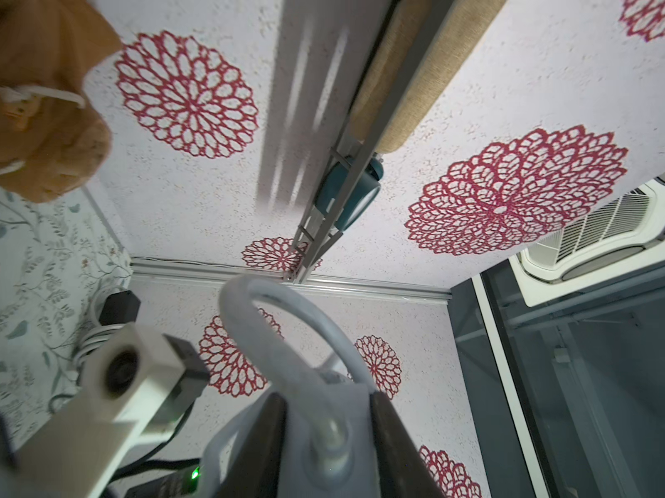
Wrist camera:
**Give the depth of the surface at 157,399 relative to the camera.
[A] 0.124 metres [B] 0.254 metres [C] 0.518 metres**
[A]

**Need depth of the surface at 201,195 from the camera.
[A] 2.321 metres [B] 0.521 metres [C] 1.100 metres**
[B]

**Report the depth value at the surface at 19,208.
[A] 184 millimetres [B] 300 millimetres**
[B]

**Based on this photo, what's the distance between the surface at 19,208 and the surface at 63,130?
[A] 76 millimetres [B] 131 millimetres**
[B]

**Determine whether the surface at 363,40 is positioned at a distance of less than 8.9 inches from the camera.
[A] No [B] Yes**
[A]

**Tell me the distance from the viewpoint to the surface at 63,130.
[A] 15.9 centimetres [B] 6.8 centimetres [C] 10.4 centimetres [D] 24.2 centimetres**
[D]

